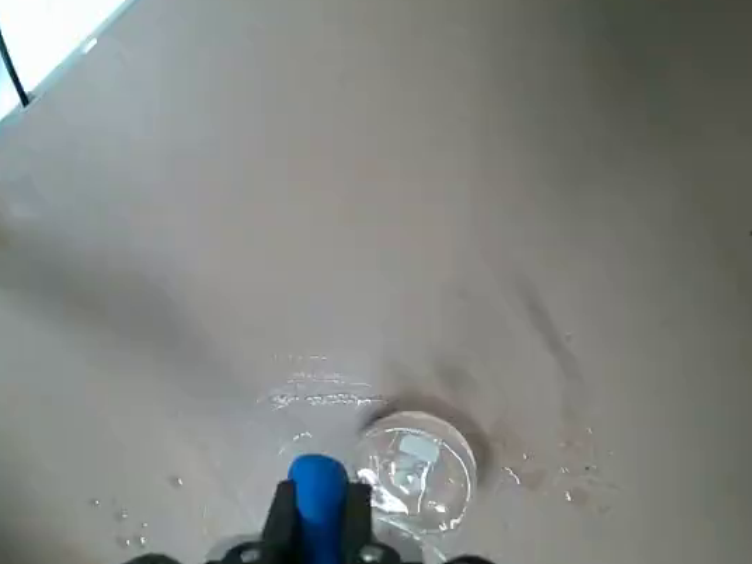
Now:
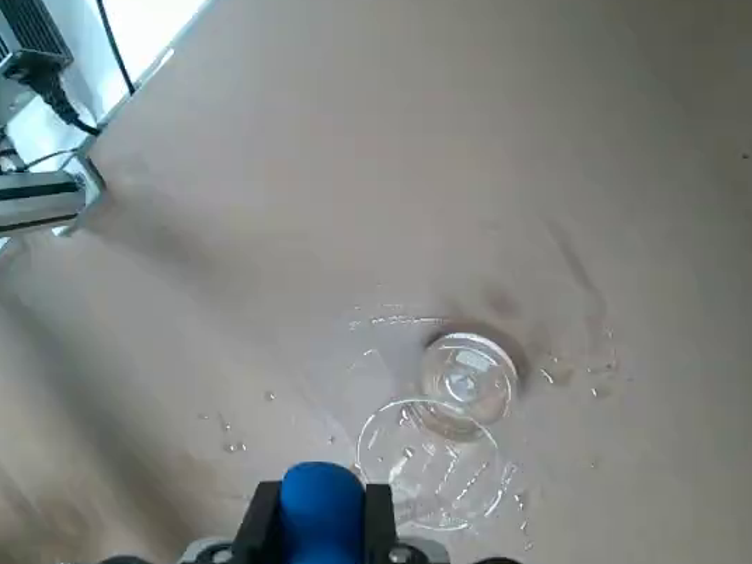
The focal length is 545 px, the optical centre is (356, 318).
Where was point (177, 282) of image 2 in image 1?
[67, 336]
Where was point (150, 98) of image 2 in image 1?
[46, 113]
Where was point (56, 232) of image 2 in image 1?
out of view
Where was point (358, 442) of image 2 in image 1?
hidden
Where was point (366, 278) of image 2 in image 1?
[300, 345]
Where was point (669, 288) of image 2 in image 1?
[660, 376]
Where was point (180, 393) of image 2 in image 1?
[64, 472]
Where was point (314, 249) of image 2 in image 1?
[238, 306]
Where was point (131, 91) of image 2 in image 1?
[23, 103]
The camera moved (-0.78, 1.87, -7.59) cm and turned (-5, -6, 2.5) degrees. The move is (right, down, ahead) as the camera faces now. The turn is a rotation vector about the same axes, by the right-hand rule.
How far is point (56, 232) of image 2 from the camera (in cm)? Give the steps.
Match in image 1: out of view, so can't triangulate
Estimated depth ≈ 53.0 cm
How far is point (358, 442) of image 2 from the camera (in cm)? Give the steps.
Match in image 1: hidden, so can't triangulate
Estimated depth ≈ 48.6 cm
